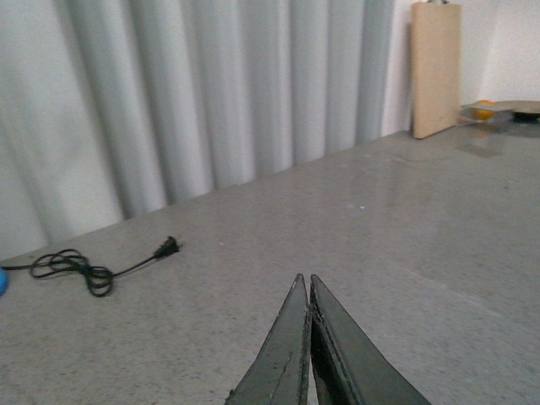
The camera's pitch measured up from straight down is 66°.
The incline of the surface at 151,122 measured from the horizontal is 86°.
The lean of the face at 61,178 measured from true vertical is 1°.
